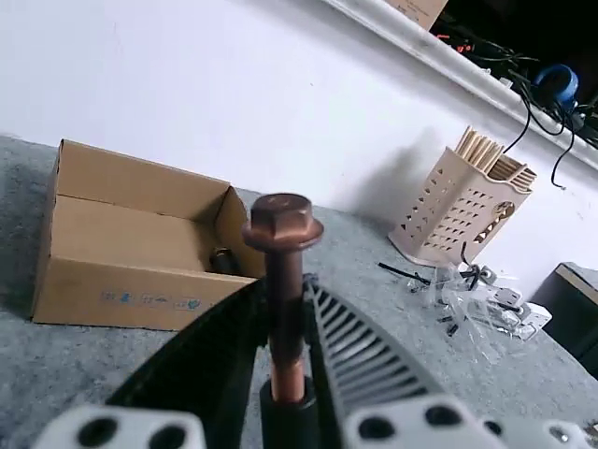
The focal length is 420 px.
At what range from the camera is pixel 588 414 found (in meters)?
0.480

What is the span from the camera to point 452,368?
42.2 centimetres

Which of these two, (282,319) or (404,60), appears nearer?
(282,319)

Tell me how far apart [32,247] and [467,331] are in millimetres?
459

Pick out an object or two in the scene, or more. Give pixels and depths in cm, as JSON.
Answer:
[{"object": "copper bolt", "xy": [282, 282], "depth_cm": 11.3}, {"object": "beige slotted holder", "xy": [462, 200], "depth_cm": 64.5}]

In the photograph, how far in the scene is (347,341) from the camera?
0.092 metres

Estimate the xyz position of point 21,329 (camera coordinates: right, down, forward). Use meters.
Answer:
(-0.158, 0.059, 0.239)

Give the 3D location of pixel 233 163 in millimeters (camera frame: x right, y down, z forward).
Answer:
(-82, -77, 524)

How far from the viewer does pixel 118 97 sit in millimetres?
419

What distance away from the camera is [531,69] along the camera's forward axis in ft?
3.342

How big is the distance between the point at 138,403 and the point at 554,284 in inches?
76.45

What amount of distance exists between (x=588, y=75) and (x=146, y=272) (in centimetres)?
145.0

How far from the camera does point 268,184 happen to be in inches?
22.39

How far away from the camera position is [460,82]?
0.641 meters

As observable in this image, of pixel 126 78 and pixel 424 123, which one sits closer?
pixel 126 78

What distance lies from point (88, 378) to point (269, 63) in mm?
370

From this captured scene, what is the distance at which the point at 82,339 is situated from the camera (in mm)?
254

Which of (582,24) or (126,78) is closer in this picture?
(126,78)
